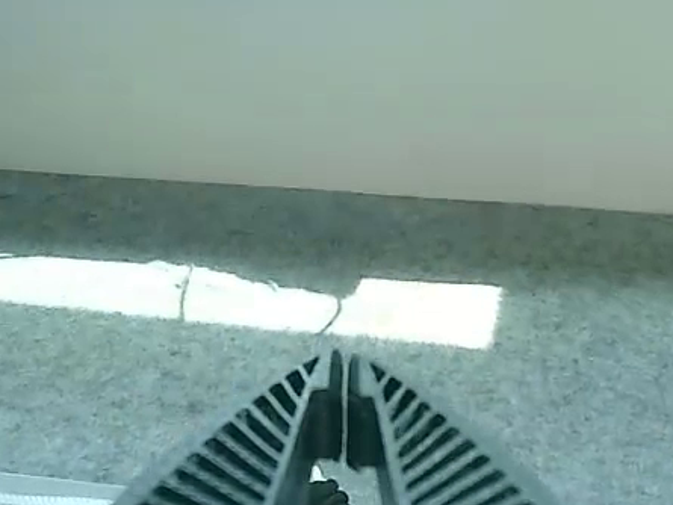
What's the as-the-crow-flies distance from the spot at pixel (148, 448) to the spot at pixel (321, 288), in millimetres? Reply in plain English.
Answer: Measured in 3D, the distance from the spot at pixel (148, 448) to the spot at pixel (321, 288) is 144 millimetres.
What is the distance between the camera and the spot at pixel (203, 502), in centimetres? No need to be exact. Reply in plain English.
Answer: From the viewpoint of this photo, the spot at pixel (203, 502) is 9 centimetres away.
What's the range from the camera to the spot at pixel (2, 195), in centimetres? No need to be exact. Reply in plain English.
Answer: The distance from the camera to the spot at pixel (2, 195) is 52 centimetres.
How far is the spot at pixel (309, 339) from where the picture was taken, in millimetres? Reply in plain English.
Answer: The spot at pixel (309, 339) is at a depth of 394 millimetres.
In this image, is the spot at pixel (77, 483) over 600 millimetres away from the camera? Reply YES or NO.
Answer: NO
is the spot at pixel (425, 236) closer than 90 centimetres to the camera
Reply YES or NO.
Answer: YES
